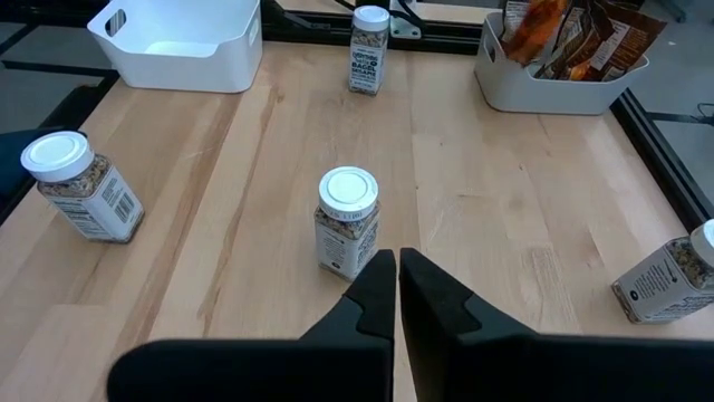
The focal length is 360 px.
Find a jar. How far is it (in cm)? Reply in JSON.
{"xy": [83, 184], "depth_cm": 28.4}
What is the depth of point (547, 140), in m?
0.479
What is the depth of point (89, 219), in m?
0.310
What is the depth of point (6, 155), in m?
0.421
